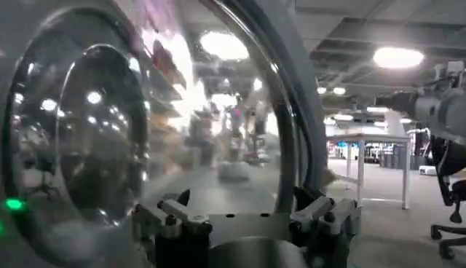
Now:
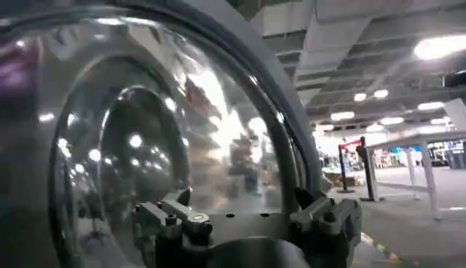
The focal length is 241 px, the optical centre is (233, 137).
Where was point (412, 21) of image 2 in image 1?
[378, 28]
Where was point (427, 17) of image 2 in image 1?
[390, 27]
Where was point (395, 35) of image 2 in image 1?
[361, 38]
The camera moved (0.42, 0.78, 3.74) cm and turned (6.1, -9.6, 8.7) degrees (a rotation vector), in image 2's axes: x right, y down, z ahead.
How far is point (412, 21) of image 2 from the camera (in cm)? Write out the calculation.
Match in image 1: (378, 28)
Lens distortion: small
Corrected for the turn = (378, 28) rotated by (-6.1, 9.6, -8.7) degrees = (412, 22)
Parallax in y = 22 − 21 = 1 px, too small to triangulate
Depth by eye ≈ 594.1 cm
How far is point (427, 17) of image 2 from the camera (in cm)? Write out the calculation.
Match in image 1: (390, 27)
Lens distortion: small
Corrected for the turn = (390, 27) rotated by (-6.1, 9.6, -8.7) degrees = (426, 18)
Parallax in x = 426 − 427 = -1 px, too small to triangulate
Depth by eye ≈ 587.6 cm
